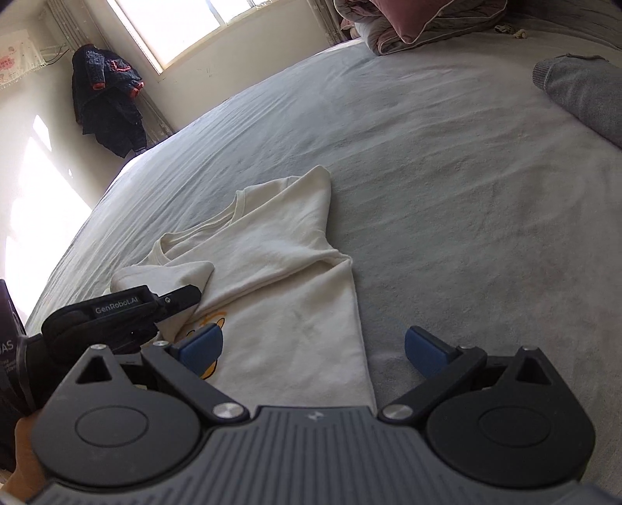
camera depth of the spot at pixel (330, 68) - 717 mm.
relative depth the cream shirt at (288, 280) wrt the spot at pixel (374, 400) - 84 mm.
distance camera to the spot at pixel (237, 252) - 267 mm.
shallower of the spot at pixel (171, 108) and the spot at pixel (288, 328) - The spot at pixel (288, 328).
the spot at pixel (194, 206) depth value - 427 mm.
depth reading for the spot at pixel (436, 325) - 147 mm.
Euclidean distance the cream shirt at (288, 280) to the spot at pixel (436, 325) - 114 mm.
distance from the spot at pixel (171, 108) to the spot at pixel (330, 68) - 2046 mm.
